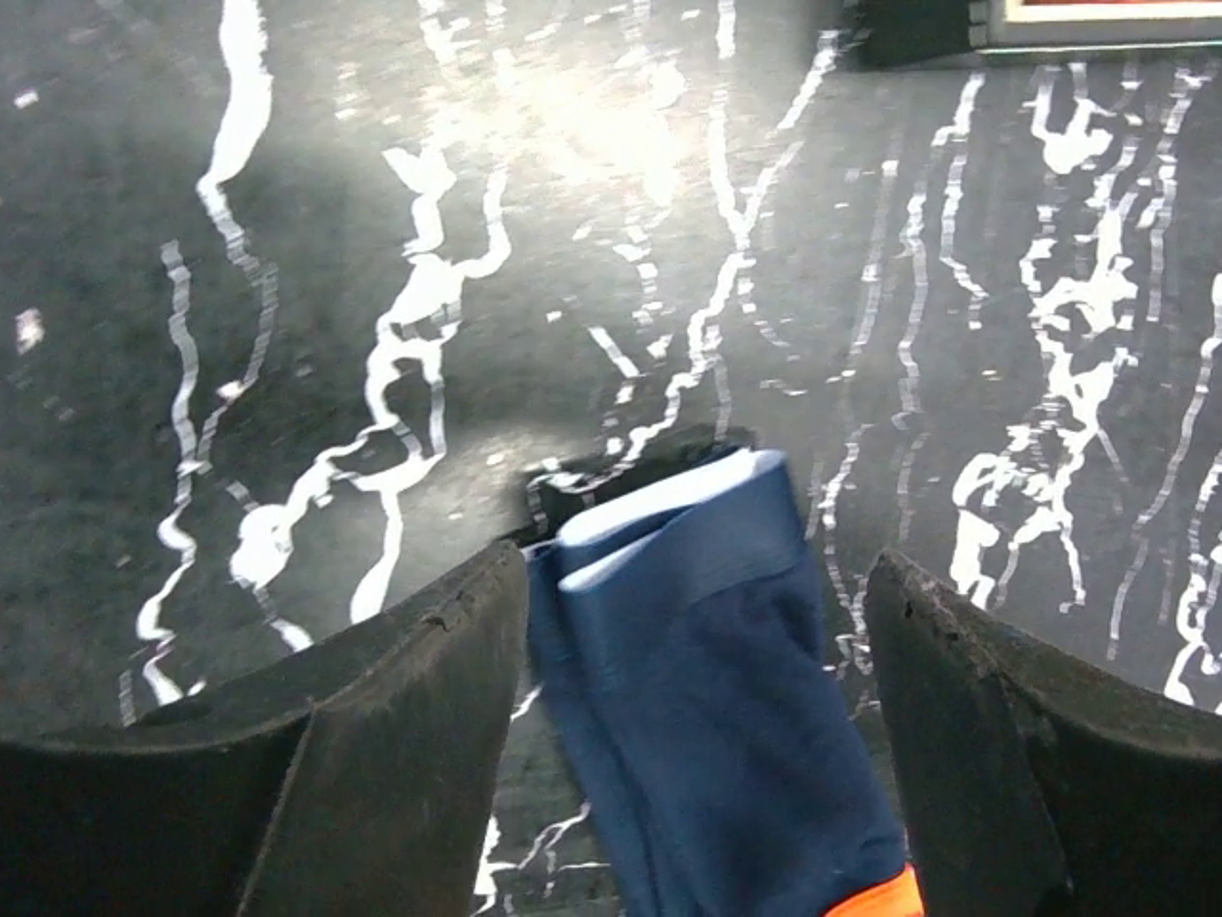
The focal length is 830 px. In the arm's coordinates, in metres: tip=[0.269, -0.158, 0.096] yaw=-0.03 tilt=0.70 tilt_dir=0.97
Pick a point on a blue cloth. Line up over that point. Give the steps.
Blue cloth: pixel (747, 826)
Where the gripper would land: (570, 450)
Gap right in the picture: about 0.048 m
Gap up in the picture: about -0.126 m
Picture right, in the arm's axes = (cos(yaw), sin(yaw)) = (cos(-0.03), sin(-0.03)) = (1.000, -0.030)
Picture up, in the arm's axes = (-sin(yaw), cos(yaw)) = (0.030, 1.000)
Move = gap right * picture right + gap up * picture up = 0.048 * (1.000, -0.030) + (-0.126) * (0.030, 1.000) = (0.044, -0.127) m
Goal = tip + move = (0.269, -0.158) + (0.044, -0.127) = (0.313, -0.285) m
Distance to move = sqrt(0.044^2 + (-0.127)^2) = 0.134 m
Lined up before moving (within 0.02 m)? 0.134 >= 0.02, so no
